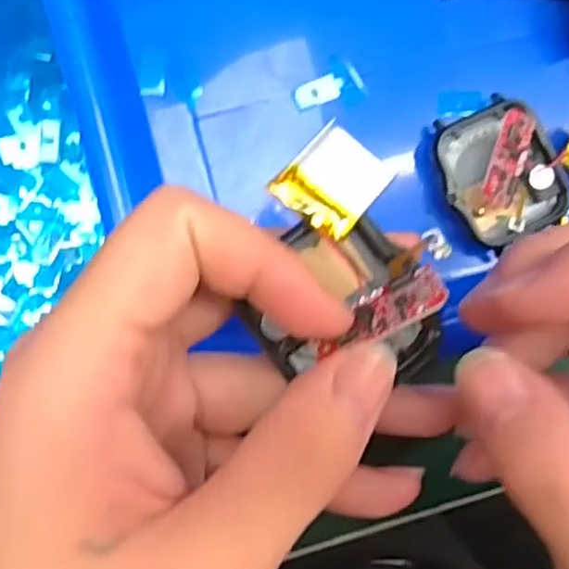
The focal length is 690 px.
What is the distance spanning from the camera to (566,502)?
0.469 feet

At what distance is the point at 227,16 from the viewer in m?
0.236

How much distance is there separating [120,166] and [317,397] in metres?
0.102

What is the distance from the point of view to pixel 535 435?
14.7cm

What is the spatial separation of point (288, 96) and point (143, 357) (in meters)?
0.129

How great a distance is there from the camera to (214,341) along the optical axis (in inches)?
6.72

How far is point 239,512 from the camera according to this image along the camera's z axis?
129 millimetres

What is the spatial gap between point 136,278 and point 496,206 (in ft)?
0.457

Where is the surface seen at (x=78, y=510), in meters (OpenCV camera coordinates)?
(-0.036, 0.039, 0.121)

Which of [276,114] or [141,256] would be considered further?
[276,114]

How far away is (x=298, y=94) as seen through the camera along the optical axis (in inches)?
9.17

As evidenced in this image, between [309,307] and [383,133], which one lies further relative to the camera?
[383,133]

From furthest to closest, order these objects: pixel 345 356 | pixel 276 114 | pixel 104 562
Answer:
pixel 276 114 → pixel 345 356 → pixel 104 562

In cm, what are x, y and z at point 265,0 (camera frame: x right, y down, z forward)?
(-0.7, -10.0, 23.9)

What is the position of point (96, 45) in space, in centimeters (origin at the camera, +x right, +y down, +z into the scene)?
(-5.7, -7.2, 20.4)

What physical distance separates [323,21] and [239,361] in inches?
5.23

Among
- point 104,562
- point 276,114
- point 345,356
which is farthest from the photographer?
point 276,114

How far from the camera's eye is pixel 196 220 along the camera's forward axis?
0.137 m

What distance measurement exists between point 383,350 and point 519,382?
32 millimetres

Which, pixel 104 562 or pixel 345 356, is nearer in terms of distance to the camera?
pixel 104 562

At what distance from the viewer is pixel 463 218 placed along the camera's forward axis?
0.750 feet

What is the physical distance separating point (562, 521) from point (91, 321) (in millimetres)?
101

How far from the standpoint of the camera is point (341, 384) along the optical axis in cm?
14.0
